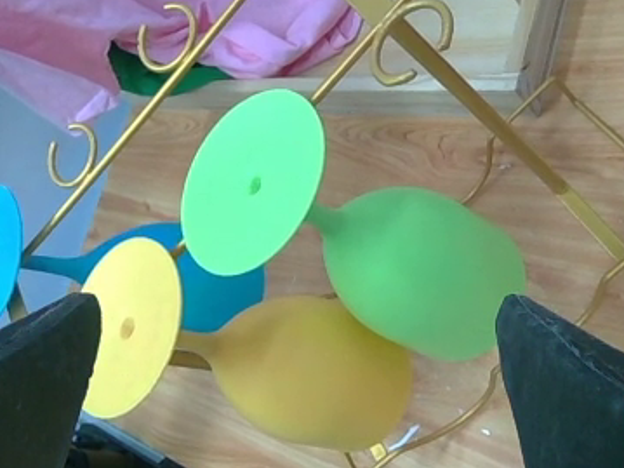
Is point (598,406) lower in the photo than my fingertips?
Yes.

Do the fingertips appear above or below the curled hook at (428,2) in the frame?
Below.

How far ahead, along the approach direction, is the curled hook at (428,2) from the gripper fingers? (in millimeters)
Around 140 mm.

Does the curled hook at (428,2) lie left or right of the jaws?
Right.

